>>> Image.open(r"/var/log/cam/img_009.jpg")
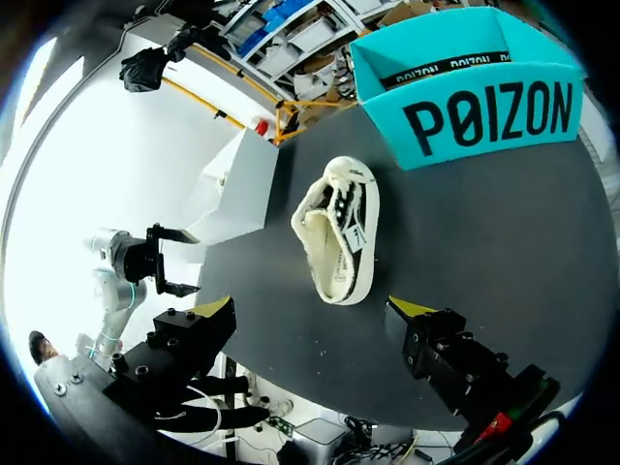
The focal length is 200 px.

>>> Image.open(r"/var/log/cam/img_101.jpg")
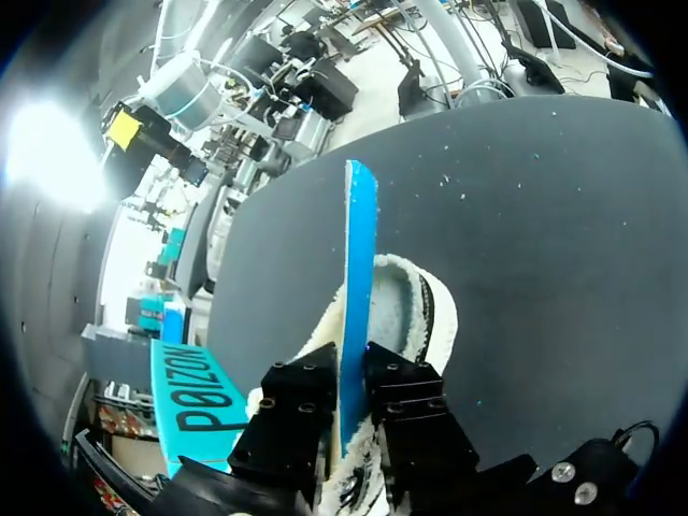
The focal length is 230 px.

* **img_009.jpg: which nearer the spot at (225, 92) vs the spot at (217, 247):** The spot at (217, 247).
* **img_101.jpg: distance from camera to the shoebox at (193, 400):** 22 cm.
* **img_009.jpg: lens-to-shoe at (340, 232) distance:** 26 cm.
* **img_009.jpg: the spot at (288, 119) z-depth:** 212 cm.
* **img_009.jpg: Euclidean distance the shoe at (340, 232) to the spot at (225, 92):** 228 cm.
